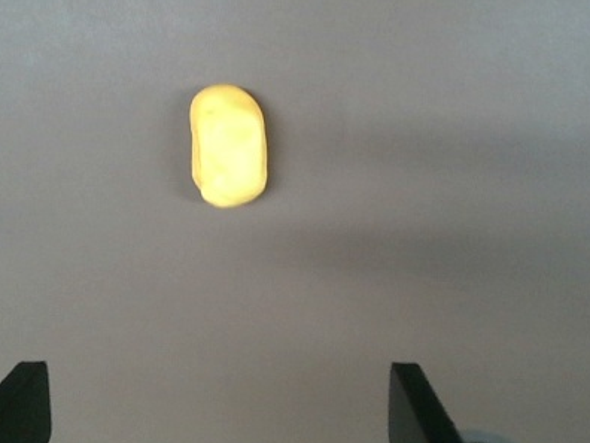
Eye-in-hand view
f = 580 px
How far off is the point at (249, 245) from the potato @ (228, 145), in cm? about 10.8 centimetres
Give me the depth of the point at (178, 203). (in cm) about 46.0 centimetres
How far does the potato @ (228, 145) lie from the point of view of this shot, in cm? about 39.0 centimetres
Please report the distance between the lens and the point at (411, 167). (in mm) about 459 millimetres
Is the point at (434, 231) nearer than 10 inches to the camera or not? no
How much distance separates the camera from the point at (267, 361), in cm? about 49.6 centimetres
